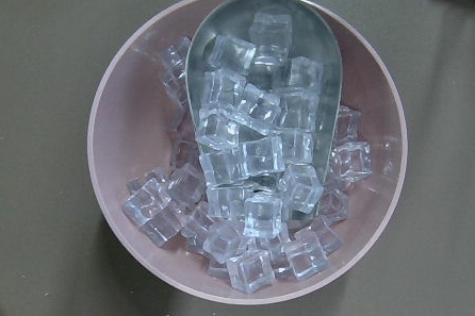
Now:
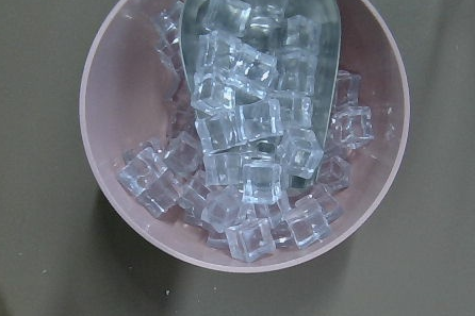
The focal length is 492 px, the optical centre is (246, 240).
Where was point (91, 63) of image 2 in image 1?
[99, 98]
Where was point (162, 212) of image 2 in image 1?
[165, 241]
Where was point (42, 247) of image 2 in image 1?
[45, 270]
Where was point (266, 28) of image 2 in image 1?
[270, 65]
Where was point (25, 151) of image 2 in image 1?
[30, 176]
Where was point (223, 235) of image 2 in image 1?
[223, 265]
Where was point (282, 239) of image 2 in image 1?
[281, 269]
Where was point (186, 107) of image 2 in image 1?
[191, 138]
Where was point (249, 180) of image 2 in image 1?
[251, 213]
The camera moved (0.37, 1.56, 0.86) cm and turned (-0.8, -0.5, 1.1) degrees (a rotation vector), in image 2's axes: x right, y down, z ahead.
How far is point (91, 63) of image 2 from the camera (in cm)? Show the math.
Same point in image 1: (99, 98)
Lens distortion: small
Without the rotation = (99, 98) rotated by (0.8, 0.5, -1.1) degrees = (100, 94)
Parallax in y = 94 - 63 = 31 px
Pixels from centre = 94 - 240 = -146 px
Depth = (focal length · move down - pixels from centre · move ahead) / parallax = (492 · 1.56 - (-146) · 0.86) / 31 = (767.52 - (-125.56)) / 31 = 893.08 / 31 = 28.8 cm
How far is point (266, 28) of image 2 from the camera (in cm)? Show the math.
Same point in image 1: (270, 65)
Lens distortion: small
Without the rotation = (270, 65) rotated by (0.8, 0.5, -1.1) degrees = (271, 57)
Parallax in y = 57 - 28 = 29 px
Pixels from centre = 57 - 240 = -183 px
Depth = (focal length · move down - pixels from centre · move ahead) / parallax = (492 · 1.56 - (-183) · 0.86) / 29 = (767.52 - (-157.38)) / 29 = 924.9 / 29 = 31.9 cm
